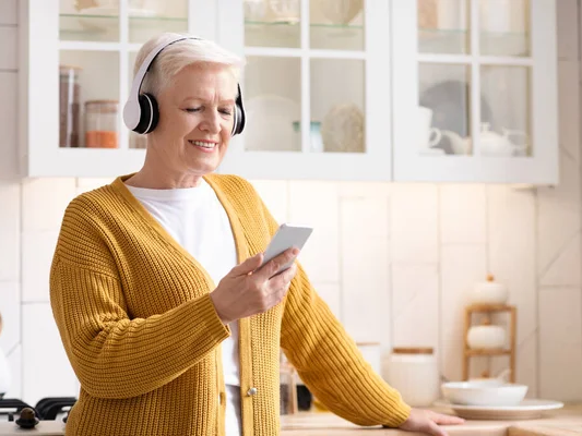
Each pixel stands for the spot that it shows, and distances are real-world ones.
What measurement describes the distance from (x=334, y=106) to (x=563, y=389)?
1.13 meters

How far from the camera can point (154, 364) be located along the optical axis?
1.58m

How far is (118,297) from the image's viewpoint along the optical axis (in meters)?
1.67

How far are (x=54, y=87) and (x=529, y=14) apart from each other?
1.28 metres

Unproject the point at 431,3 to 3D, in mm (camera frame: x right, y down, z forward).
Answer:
(377, -574, 2807)

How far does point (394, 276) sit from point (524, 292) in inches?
15.8

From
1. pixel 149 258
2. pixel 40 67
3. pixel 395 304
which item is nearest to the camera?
pixel 149 258

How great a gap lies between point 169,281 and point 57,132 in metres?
1.00

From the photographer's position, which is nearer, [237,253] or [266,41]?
[237,253]

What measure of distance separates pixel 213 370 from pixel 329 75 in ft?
3.99

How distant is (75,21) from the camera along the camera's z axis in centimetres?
259

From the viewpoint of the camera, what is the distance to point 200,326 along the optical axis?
1546 millimetres

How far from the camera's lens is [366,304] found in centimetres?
301

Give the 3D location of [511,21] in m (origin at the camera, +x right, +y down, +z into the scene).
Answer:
(0.60, -0.54, 2.85)

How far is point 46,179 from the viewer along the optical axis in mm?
2827

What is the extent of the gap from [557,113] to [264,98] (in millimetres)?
812

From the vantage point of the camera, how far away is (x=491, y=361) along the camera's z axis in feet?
10.1

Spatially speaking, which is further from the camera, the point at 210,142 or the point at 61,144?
the point at 61,144

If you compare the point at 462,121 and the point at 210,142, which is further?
the point at 462,121

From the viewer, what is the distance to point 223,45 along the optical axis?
8.68ft

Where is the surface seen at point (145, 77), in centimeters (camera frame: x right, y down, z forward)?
(-25, -24, 177)

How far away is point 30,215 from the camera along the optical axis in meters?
2.80

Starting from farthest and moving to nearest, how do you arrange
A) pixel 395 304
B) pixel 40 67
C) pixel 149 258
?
pixel 395 304
pixel 40 67
pixel 149 258
